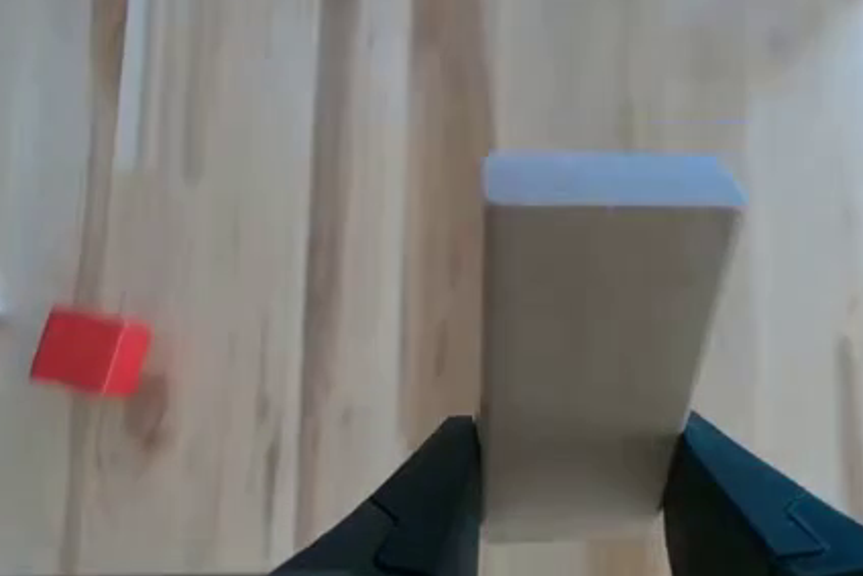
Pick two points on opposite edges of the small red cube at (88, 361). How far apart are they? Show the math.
Real size ≈ 3.0 cm
Edges: (81, 390), (100, 315)
Apparent size = √((100 − 81)² + (390 − 315)²) = 77 px
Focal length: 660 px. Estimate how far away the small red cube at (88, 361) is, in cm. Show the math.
Distance from the camera = focal length × real size / apparent size = 660 × 3.0 / 77 = 25.7 cm
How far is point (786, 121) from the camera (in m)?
0.355
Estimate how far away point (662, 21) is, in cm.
35.2
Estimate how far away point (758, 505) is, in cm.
7.4
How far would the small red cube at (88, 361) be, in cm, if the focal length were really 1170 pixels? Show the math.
Distance from the camera = focal length × real size / apparent size = 1170 × 3.0 / 77 = 45.6 cm
